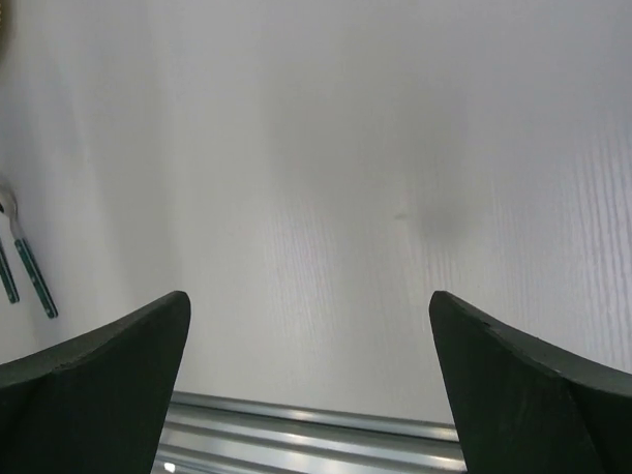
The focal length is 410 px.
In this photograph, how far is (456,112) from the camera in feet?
0.944

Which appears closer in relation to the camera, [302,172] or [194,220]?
[302,172]

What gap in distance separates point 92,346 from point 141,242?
38.4cm

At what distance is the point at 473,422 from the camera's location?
0.363 ft

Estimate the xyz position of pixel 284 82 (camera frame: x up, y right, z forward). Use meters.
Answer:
(0.131, -0.026, 0.343)

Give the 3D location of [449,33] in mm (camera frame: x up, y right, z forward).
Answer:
(143, 94, 283)

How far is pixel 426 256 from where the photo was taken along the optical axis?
0.311 metres

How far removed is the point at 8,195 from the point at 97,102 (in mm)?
225

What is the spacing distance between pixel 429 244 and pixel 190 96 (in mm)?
263

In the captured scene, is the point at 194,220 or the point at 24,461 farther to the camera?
the point at 194,220

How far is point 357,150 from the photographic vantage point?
324 millimetres

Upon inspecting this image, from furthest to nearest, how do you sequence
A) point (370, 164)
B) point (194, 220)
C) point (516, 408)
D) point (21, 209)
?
point (21, 209)
point (194, 220)
point (370, 164)
point (516, 408)

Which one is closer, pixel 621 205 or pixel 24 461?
pixel 24 461

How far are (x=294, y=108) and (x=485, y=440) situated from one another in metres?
0.295

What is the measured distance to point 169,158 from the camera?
16.24 inches

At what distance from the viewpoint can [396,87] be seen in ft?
0.997

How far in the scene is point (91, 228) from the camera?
1.583ft

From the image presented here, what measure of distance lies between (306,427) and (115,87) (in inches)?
15.87

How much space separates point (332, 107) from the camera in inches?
12.90

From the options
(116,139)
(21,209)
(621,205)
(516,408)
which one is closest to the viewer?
(516,408)

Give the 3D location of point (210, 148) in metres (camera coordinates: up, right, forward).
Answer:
(0.084, -0.100, 0.387)

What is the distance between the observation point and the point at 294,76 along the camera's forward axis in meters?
0.339

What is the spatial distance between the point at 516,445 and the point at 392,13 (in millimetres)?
298
